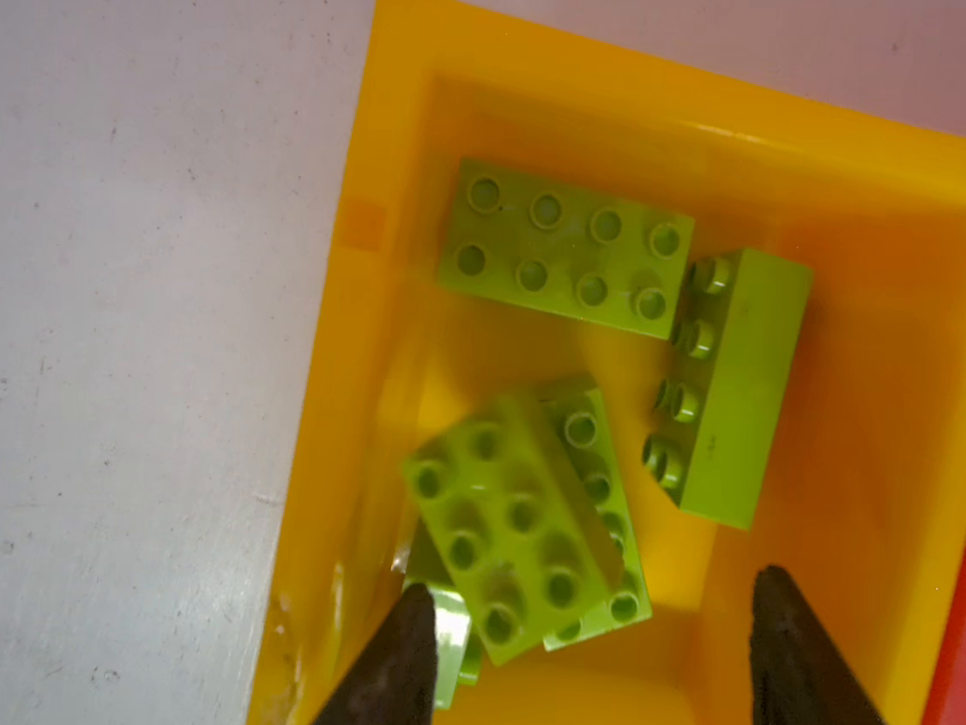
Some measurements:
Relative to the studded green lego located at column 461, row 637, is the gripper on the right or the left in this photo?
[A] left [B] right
B
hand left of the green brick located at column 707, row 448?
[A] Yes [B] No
A
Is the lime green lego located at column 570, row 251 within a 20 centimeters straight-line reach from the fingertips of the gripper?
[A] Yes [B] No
A
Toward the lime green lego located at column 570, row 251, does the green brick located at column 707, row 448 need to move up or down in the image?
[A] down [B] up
B
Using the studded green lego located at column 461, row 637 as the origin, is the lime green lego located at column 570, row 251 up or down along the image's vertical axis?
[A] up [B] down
A
